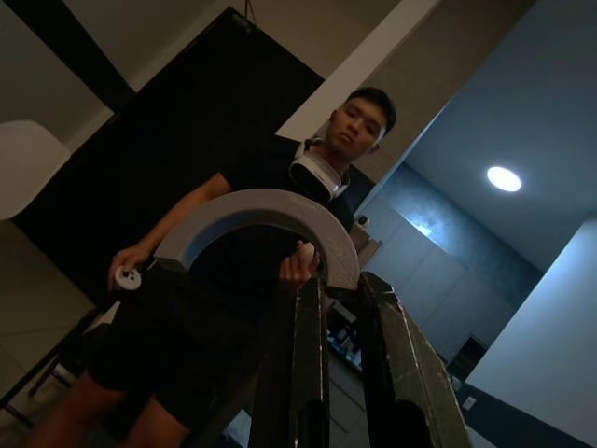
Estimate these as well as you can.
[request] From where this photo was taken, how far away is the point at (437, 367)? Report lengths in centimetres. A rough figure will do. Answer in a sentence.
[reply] From the viewpoint of this photo, the point at (437, 367) is 7 cm away.
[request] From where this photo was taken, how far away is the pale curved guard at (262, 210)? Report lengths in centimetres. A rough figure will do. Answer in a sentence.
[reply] From the viewpoint of this photo, the pale curved guard at (262, 210) is 12 cm away.
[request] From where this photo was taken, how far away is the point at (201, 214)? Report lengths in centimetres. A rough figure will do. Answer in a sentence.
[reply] From the viewpoint of this photo, the point at (201, 214) is 12 cm away.
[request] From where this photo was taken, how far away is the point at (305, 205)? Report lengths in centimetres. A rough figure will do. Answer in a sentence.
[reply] From the viewpoint of this photo, the point at (305, 205) is 12 cm away.
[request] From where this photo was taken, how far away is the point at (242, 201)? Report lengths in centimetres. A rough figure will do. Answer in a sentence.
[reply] From the viewpoint of this photo, the point at (242, 201) is 12 cm away.
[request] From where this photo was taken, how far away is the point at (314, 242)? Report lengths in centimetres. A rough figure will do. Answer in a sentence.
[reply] From the viewpoint of this photo, the point at (314, 242) is 11 cm away.
